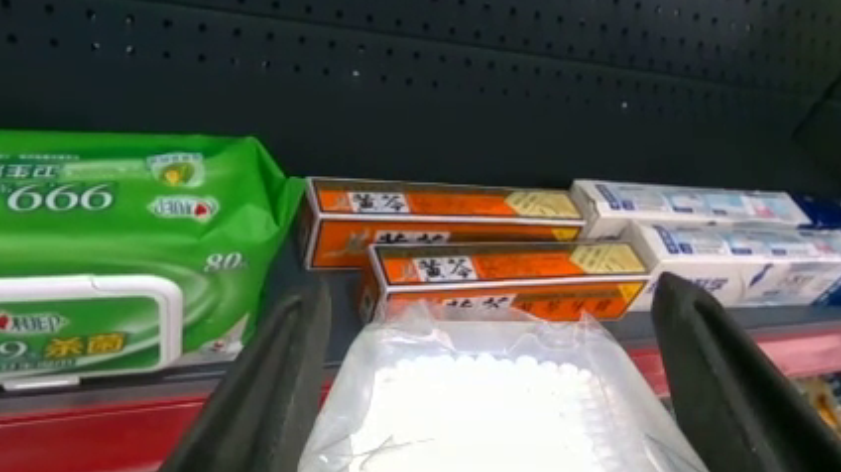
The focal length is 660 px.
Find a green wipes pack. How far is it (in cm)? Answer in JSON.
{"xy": [32, 258], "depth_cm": 23.7}
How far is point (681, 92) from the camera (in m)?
0.682
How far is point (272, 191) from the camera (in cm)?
28.4
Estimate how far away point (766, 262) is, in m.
0.465
